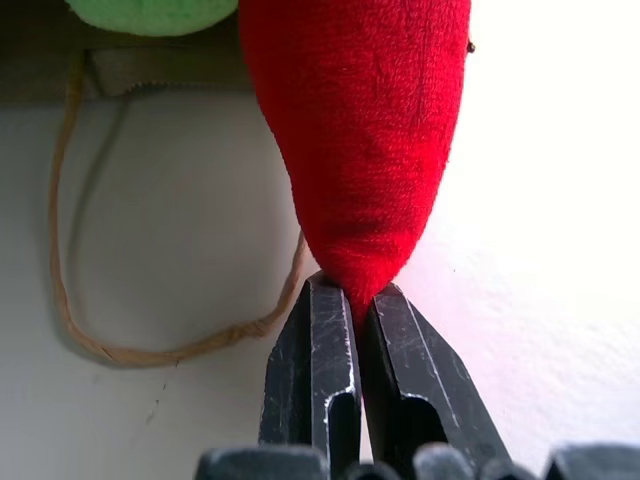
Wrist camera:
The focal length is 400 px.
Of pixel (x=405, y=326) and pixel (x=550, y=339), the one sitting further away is pixel (x=550, y=339).
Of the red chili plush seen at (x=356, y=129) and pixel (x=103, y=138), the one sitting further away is pixel (x=103, y=138).
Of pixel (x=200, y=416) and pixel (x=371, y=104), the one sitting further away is pixel (x=200, y=416).
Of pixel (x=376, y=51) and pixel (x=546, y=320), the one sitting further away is pixel (x=546, y=320).
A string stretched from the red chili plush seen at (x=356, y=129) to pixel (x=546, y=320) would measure 9 centimeters.
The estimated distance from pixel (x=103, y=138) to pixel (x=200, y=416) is 10 centimeters.
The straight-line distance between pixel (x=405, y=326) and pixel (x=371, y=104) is 4 centimeters.
